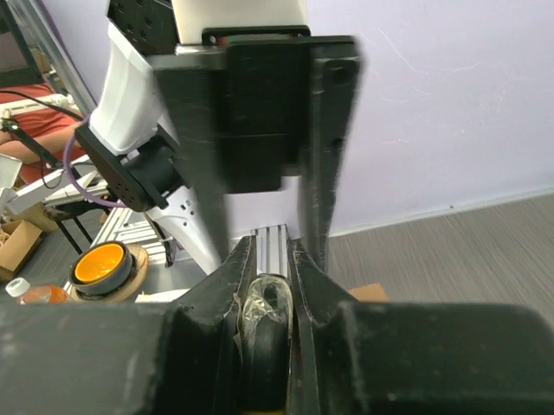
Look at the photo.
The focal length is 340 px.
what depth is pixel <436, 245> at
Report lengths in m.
0.700
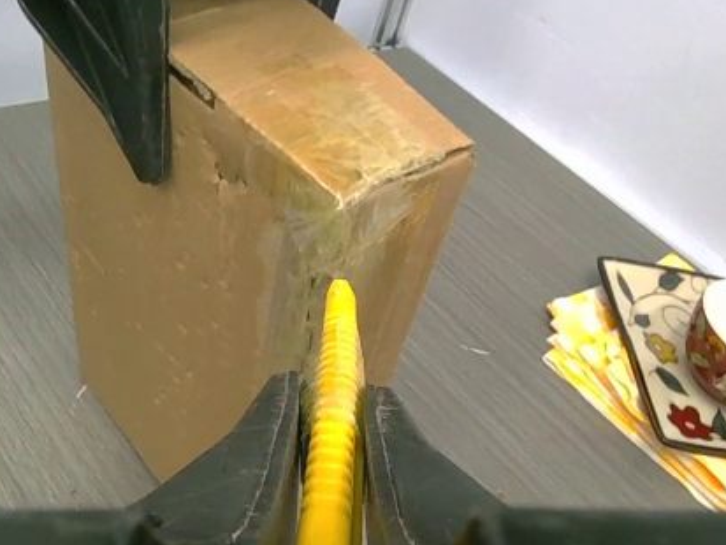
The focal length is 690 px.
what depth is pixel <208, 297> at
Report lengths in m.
0.262
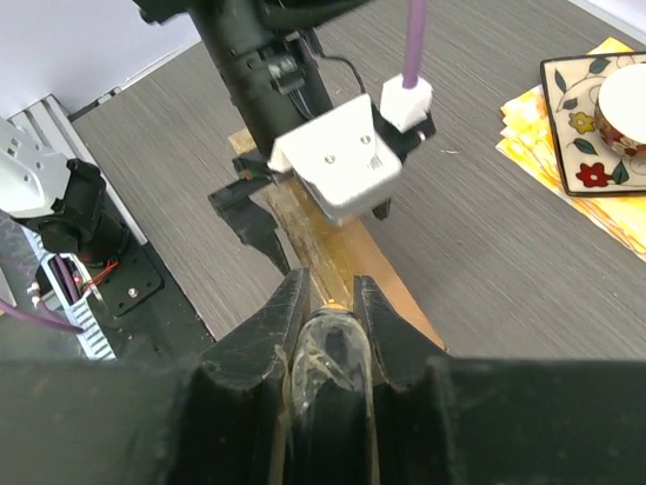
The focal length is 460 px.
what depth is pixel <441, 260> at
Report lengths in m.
0.535
